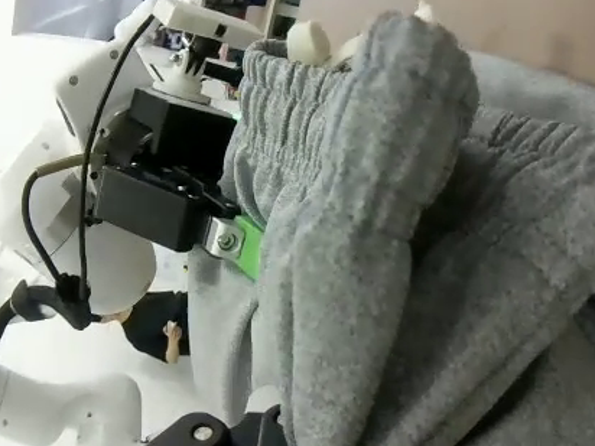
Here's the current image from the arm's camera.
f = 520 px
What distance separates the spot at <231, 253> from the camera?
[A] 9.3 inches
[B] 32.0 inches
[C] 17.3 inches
A
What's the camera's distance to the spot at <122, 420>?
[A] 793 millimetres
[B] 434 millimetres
A
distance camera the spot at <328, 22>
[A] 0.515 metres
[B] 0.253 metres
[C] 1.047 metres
A
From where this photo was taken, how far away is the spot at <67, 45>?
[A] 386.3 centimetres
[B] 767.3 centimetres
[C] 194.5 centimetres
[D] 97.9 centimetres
A
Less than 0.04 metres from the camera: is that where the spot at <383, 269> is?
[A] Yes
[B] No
B
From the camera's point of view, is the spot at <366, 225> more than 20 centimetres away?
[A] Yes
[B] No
B
